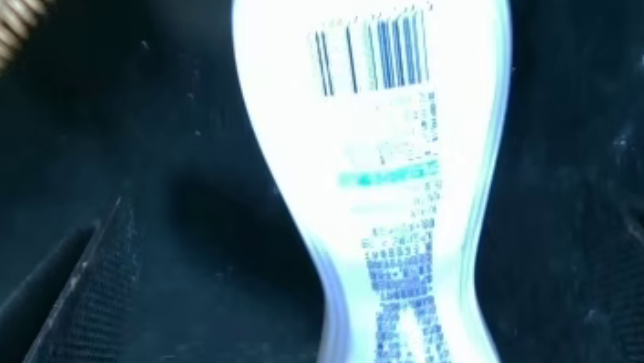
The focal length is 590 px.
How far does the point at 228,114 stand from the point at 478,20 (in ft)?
0.20

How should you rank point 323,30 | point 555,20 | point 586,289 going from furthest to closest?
point 586,289, point 555,20, point 323,30

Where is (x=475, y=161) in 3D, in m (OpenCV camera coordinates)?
(0.026, -0.003, 0.102)

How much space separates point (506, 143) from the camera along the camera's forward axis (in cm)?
13.7

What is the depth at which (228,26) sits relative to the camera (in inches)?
4.98

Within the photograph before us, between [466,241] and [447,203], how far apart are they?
0.035 feet

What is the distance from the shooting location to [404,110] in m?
0.10

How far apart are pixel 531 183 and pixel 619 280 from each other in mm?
39

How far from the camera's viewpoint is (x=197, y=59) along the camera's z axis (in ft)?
0.42

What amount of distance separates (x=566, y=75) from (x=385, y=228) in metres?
0.06

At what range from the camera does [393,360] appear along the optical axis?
0.11m

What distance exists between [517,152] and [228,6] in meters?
0.07

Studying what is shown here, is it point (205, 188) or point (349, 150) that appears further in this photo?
point (205, 188)

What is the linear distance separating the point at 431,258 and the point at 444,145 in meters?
0.02

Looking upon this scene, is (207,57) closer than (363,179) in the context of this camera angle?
No

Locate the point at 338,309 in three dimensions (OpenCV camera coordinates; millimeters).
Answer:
(3, 25, 115)

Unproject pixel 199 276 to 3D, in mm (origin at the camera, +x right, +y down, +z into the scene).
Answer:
(-31, 24, 147)

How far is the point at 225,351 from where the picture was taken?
0.508ft

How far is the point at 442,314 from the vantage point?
0.11m

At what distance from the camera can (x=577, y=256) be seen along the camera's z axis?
0.15m

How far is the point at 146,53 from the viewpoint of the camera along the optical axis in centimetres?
12.8

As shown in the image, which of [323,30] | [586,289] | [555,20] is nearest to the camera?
[323,30]

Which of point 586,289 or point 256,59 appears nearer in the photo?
point 256,59
